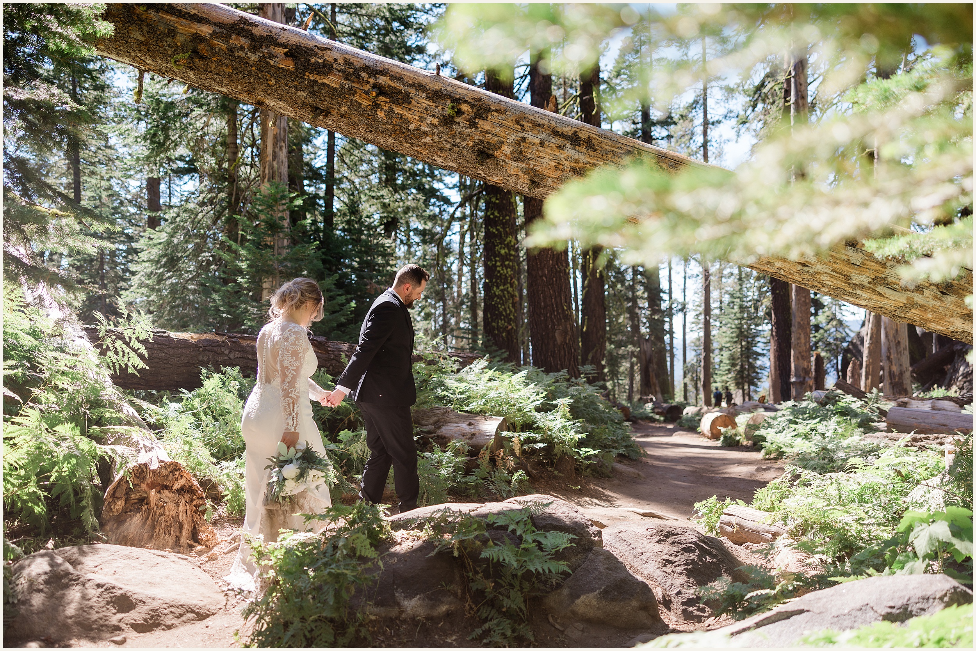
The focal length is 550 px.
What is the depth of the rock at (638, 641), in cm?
327.9
